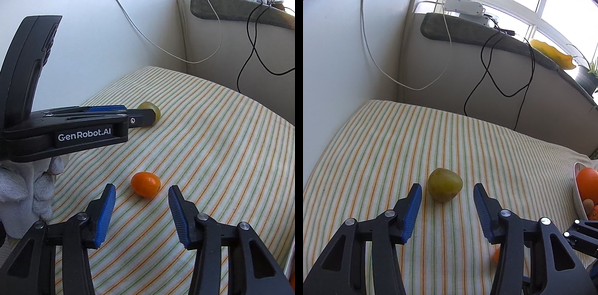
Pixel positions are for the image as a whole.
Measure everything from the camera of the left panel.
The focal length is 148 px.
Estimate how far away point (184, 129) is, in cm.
17.5
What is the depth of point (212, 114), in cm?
17.8
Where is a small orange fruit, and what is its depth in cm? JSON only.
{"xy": [146, 183], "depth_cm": 12.9}
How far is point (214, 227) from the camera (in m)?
0.06
